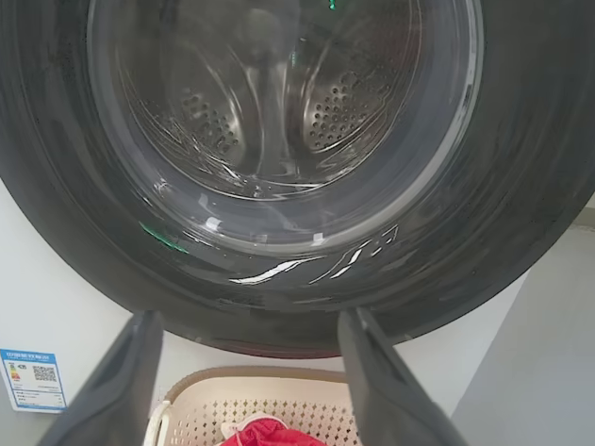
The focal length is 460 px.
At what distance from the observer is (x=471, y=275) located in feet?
1.397

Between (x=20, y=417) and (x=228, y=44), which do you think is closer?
(x=228, y=44)

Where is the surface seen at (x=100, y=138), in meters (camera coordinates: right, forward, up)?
(-0.176, 0.409, 0.076)

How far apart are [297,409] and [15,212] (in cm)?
40.7

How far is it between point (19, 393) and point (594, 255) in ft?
4.752

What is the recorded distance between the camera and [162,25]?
0.403 m

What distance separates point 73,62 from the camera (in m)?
0.380

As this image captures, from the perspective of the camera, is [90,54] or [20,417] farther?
[20,417]

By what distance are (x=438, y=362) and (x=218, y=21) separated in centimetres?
46.4

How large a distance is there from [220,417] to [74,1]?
0.479 meters

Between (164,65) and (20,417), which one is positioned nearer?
(164,65)

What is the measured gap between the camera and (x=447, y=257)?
442 millimetres

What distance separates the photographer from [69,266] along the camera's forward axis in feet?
1.545

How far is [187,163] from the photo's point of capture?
0.460 meters

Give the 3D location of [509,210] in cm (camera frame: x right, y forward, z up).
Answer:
(18.4, 41.6, 0.9)

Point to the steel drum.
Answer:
(270, 97)

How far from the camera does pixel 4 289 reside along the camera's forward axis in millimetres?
480

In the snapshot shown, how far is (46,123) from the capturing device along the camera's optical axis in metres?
0.381
